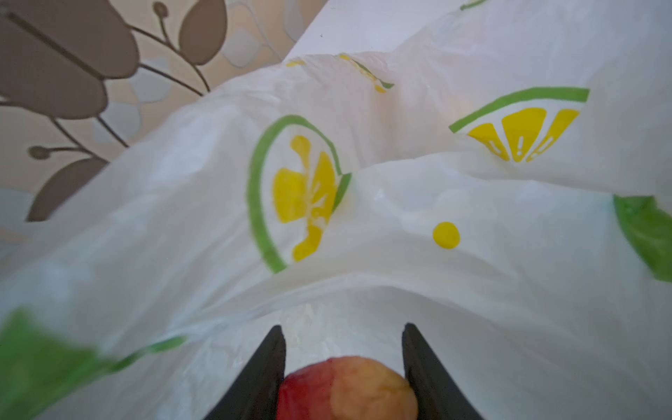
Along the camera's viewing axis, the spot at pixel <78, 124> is 31.1 cm out.
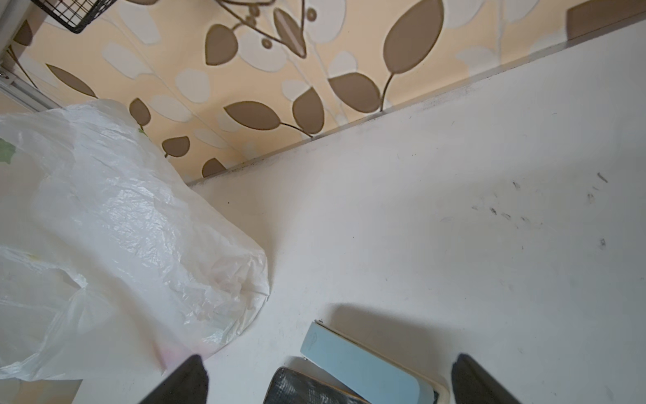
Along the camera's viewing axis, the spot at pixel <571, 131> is 30.7 cm out.
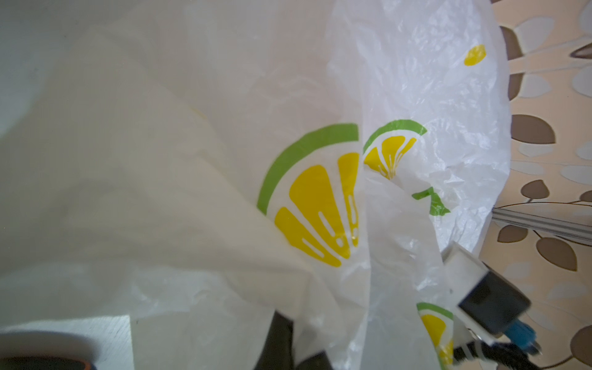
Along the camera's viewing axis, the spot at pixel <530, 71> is 35.1 cm out.
